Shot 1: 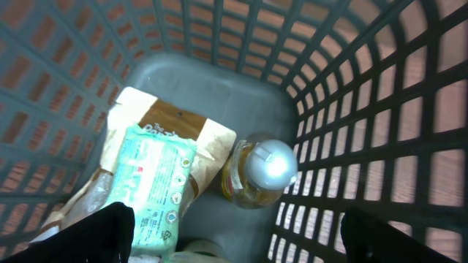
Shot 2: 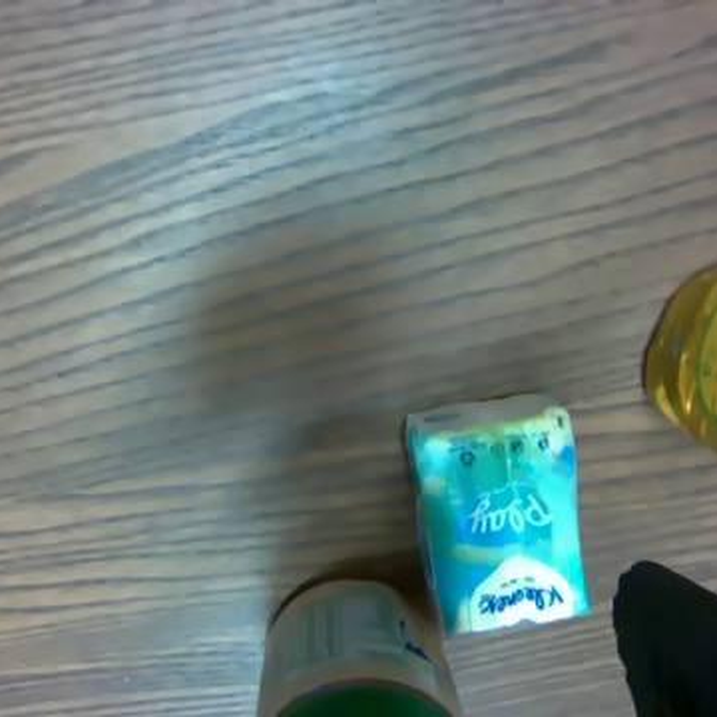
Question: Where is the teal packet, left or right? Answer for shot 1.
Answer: left

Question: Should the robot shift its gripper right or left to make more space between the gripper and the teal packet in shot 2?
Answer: left

